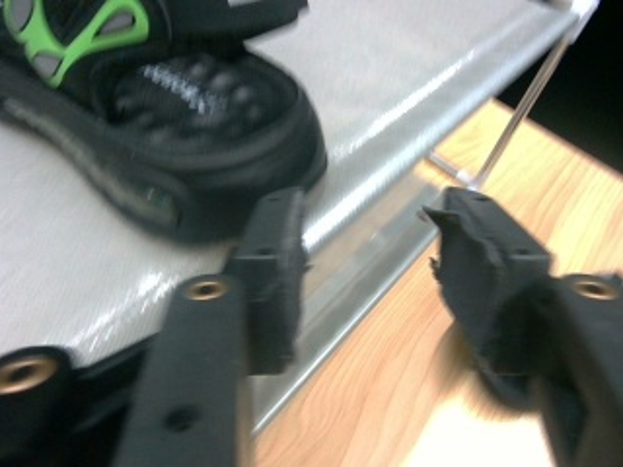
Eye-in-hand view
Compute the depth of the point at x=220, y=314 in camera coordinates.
6.9 centimetres

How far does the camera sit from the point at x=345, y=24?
22.4 centimetres

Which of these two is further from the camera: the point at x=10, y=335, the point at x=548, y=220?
the point at x=548, y=220

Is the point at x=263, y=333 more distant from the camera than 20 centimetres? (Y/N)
N

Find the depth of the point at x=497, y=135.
47.1 centimetres

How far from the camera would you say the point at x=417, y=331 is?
32.4 centimetres

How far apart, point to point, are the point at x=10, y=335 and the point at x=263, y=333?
7.7 centimetres

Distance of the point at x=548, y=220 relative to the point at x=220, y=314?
41.9 centimetres

